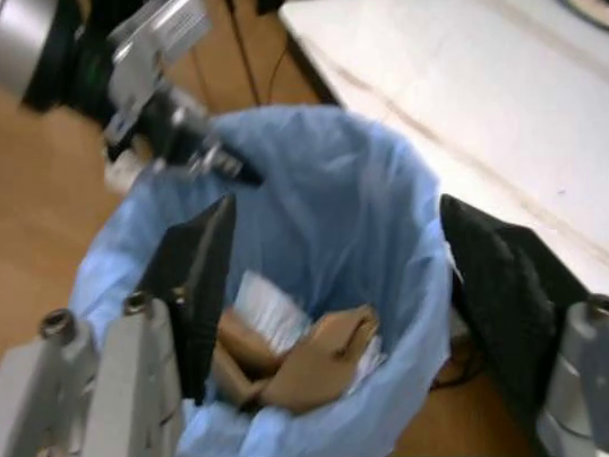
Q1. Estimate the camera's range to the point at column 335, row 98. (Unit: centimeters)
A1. Approximately 47.2 cm.

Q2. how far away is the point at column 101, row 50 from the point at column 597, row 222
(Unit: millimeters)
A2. The distance is about 482 mm.

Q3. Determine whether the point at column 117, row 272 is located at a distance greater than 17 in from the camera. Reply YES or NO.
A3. NO

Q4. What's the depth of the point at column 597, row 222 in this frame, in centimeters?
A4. Looks like 38.6 cm.

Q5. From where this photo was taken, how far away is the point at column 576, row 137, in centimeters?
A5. Around 47.2 cm.

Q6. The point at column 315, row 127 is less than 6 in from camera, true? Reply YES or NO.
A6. NO

